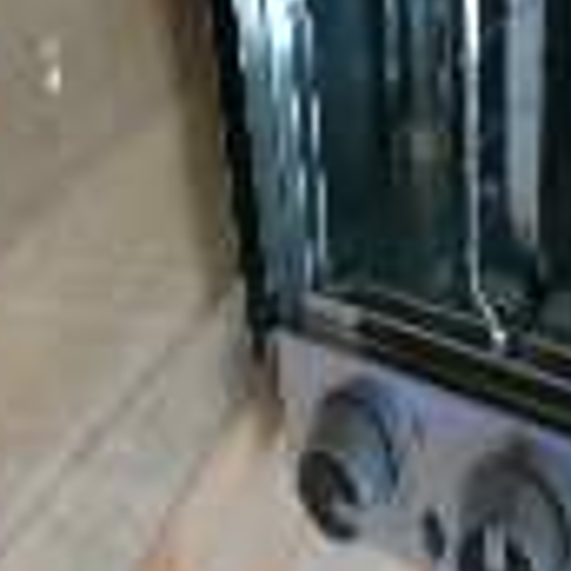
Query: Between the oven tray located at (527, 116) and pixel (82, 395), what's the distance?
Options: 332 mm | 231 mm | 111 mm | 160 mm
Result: 160 mm
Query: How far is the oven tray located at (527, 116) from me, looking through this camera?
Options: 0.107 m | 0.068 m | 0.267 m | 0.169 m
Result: 0.267 m
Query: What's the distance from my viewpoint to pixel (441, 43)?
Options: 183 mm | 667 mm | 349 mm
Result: 349 mm
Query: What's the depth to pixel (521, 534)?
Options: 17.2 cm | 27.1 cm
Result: 27.1 cm
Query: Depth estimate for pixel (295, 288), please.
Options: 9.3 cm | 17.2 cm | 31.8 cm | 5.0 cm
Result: 31.8 cm
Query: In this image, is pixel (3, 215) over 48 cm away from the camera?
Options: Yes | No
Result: No
